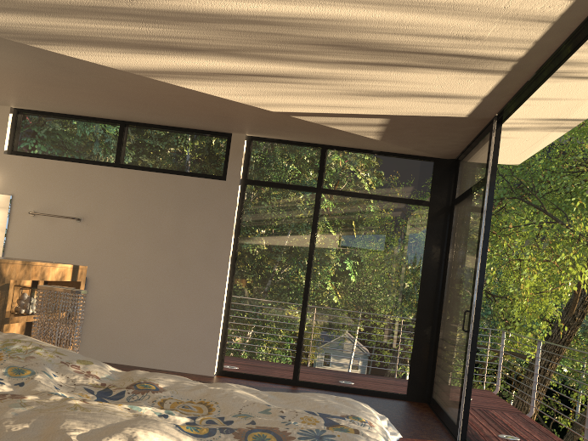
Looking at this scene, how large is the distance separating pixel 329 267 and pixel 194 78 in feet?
11.6

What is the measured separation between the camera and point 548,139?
270 inches

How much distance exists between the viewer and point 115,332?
7.62 meters

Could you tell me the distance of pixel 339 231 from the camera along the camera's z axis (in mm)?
7680

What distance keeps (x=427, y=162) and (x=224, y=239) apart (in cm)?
222

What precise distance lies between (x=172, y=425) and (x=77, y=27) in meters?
2.22

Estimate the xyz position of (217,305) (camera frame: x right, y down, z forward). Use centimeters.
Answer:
(-78, 86, 758)

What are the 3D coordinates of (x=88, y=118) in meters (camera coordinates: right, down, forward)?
(-2.13, -1.06, 7.91)

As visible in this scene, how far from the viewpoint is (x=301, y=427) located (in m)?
2.34

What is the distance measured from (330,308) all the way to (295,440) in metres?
5.43

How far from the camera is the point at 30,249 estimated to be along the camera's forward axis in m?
7.74

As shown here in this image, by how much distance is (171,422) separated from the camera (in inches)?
89.8

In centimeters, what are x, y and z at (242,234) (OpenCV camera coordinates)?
(-53, 15, 773)

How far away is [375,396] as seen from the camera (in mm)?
7504

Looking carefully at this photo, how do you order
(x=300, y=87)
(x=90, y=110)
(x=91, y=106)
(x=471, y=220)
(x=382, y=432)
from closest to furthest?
1. (x=382, y=432)
2. (x=300, y=87)
3. (x=471, y=220)
4. (x=91, y=106)
5. (x=90, y=110)

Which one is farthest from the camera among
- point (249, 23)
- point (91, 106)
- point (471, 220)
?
point (91, 106)

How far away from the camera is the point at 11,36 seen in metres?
3.71

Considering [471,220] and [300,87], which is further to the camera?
[471,220]

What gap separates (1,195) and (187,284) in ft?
6.97

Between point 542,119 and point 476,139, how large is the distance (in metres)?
0.69

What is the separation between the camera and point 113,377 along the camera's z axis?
2897 mm

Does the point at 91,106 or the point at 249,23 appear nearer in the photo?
the point at 249,23

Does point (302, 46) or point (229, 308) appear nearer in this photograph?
point (302, 46)
